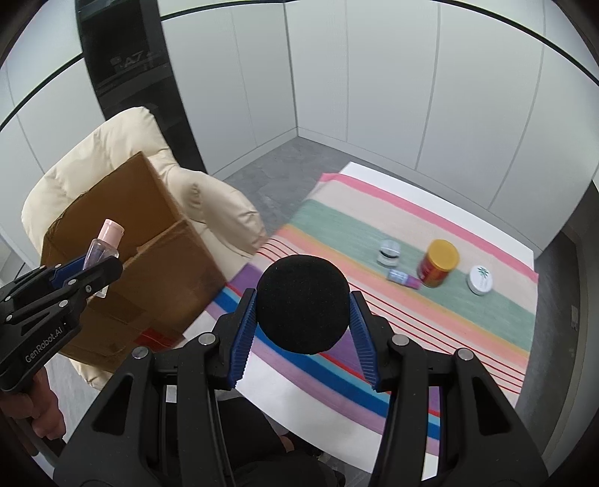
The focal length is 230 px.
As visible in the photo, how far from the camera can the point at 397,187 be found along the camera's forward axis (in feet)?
1.635

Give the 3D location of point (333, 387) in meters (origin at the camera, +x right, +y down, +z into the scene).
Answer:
(0.045, 0.203, 0.261)

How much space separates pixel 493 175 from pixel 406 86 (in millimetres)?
602

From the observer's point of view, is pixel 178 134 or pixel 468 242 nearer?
pixel 468 242

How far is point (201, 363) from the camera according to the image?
0.200 feet

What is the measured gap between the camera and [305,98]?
1.326m

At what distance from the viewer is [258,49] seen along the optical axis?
0.968 m

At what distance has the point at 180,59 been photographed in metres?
0.721

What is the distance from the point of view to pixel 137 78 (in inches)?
24.79

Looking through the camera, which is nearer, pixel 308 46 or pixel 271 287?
pixel 271 287

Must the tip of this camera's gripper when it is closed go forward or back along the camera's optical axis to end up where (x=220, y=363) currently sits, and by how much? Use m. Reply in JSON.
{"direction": "back", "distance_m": 0.063}

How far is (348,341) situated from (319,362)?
5.3cm

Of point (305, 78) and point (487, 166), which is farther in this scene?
point (305, 78)

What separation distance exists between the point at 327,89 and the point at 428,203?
107.5cm

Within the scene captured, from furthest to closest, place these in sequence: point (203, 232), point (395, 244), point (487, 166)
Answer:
1. point (487, 166)
2. point (203, 232)
3. point (395, 244)

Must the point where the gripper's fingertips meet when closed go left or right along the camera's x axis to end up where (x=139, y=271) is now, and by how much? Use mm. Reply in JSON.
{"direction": "left", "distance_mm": 189}

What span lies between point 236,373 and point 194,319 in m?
0.349

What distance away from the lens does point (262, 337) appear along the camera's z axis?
1.029 ft

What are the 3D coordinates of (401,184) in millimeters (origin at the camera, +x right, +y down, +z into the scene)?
(239, -122, 503)

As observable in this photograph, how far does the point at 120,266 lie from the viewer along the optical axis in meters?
0.139

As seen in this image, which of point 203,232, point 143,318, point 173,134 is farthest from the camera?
point 173,134

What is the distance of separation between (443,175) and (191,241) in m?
1.209

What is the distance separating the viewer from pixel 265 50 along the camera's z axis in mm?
1006

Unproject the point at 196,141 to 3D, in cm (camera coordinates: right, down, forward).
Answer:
(-55.2, -50.4, 106.5)

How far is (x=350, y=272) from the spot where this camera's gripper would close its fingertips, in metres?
0.257

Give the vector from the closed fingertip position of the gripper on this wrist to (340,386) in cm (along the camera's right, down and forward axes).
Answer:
(5.3, 16.6, 13.1)

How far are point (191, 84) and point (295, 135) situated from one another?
90.1 cm
